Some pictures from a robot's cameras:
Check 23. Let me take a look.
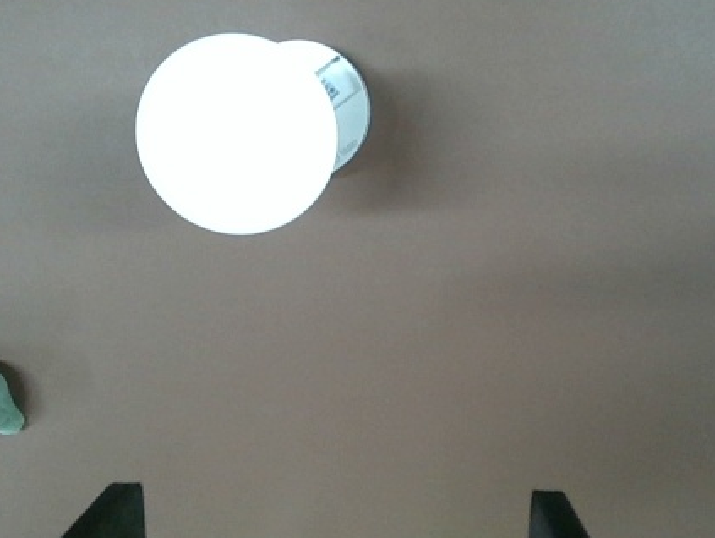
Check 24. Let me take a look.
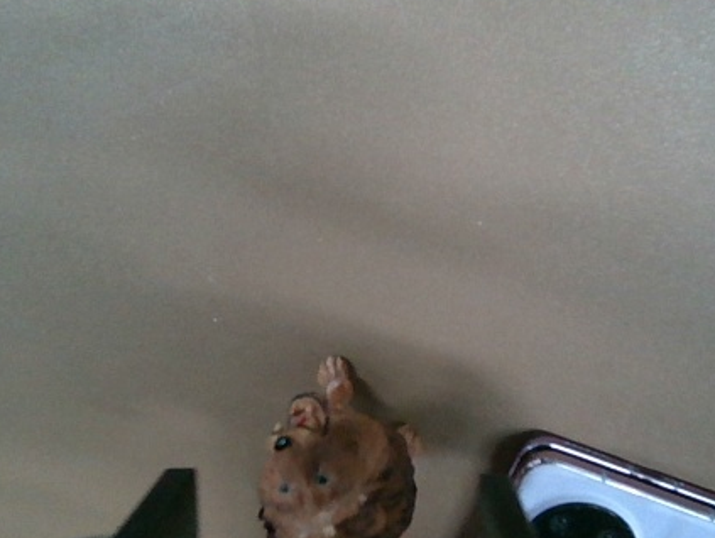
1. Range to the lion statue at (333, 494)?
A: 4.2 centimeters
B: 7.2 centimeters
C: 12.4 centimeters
C: 12.4 centimeters
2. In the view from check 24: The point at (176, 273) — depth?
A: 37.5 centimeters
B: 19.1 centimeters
B: 19.1 centimeters
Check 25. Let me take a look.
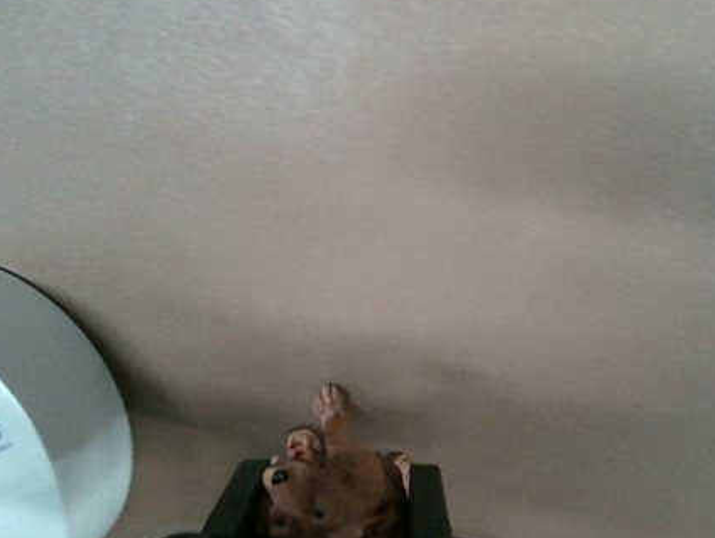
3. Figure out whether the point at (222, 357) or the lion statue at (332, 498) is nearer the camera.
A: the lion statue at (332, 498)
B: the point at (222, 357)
A: the lion statue at (332, 498)
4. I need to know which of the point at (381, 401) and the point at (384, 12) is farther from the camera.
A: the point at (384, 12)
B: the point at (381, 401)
B: the point at (381, 401)
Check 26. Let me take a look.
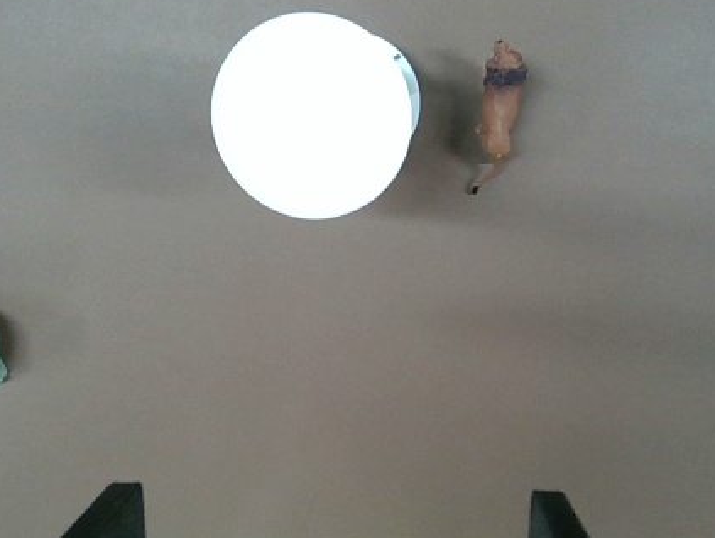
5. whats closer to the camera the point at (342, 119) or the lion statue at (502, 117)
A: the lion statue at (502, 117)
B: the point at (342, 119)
B: the point at (342, 119)
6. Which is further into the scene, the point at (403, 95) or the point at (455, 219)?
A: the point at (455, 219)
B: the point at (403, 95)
A: the point at (455, 219)
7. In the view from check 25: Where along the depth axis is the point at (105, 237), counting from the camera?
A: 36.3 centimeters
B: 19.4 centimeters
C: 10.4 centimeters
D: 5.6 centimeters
B: 19.4 centimeters
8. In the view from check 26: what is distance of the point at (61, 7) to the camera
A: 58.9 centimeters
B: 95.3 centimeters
A: 58.9 centimeters
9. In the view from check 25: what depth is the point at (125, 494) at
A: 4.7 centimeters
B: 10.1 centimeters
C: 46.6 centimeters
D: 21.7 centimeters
D: 21.7 centimeters
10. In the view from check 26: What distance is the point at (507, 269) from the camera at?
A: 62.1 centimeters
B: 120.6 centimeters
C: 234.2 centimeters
A: 62.1 centimeters
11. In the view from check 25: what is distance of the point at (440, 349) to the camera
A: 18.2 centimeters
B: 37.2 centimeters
A: 18.2 centimeters
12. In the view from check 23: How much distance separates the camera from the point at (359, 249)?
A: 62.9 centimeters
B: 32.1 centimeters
A: 62.9 centimeters
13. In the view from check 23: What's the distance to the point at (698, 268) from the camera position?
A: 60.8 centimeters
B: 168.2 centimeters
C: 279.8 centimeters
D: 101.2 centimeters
A: 60.8 centimeters
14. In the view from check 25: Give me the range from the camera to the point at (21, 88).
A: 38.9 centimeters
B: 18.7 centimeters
B: 18.7 centimeters
